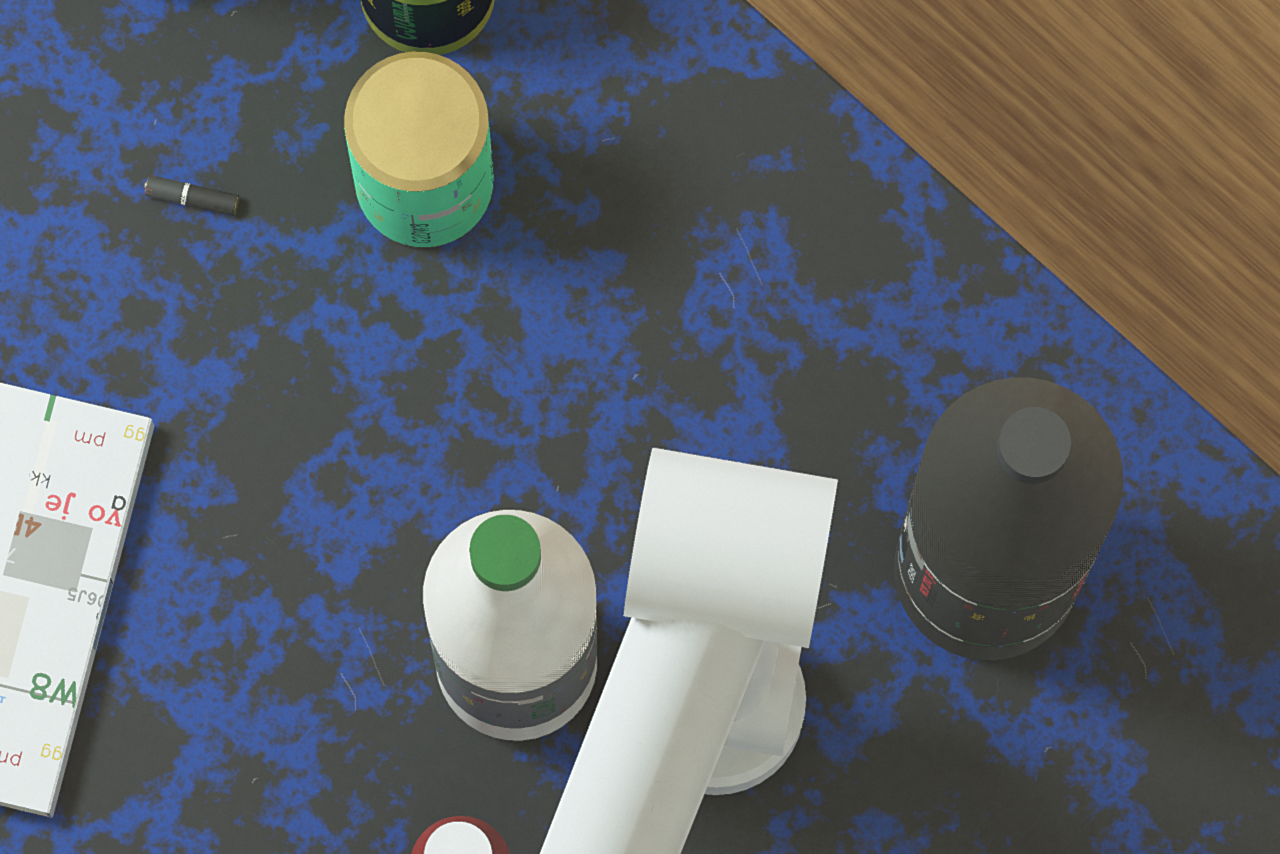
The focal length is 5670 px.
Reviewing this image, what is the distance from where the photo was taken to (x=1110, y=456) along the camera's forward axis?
244.5cm

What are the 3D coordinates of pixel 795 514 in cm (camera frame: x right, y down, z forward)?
(5.6, 3.2, 205.7)

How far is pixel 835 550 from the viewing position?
2.683m

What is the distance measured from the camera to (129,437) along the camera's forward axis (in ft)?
8.772

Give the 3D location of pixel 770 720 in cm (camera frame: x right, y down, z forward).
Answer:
(5.8, 13.1, 253.9)

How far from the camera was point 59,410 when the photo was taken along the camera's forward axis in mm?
2676

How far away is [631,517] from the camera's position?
2.686 meters

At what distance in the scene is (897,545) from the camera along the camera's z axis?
2666 mm

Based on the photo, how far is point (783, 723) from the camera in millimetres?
2539

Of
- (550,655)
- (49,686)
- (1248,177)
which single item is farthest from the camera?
(1248,177)

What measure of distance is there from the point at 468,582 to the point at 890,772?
30.7cm

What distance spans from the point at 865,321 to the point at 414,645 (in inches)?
10.43

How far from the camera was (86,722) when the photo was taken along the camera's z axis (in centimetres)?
266.5

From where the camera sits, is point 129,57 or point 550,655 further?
point 129,57

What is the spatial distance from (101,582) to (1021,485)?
494 millimetres

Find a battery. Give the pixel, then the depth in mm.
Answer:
(191, 195), 2705 mm

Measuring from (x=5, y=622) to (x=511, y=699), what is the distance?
269 mm
